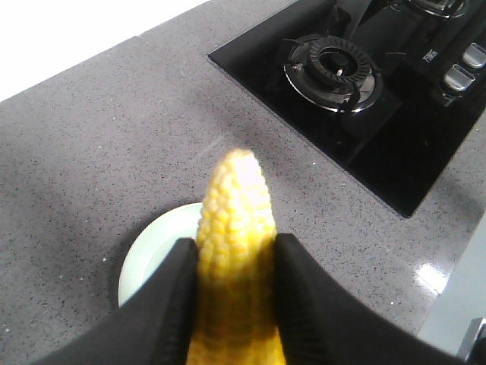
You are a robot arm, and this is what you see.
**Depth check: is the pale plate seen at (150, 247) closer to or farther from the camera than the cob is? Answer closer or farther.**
Farther

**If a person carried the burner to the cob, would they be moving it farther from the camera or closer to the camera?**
Closer

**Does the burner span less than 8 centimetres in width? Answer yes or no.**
No

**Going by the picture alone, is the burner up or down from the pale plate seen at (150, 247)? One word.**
Up

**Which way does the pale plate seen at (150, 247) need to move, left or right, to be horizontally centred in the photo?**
Right

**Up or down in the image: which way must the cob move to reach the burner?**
Up

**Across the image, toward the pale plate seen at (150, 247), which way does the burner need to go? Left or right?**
Left

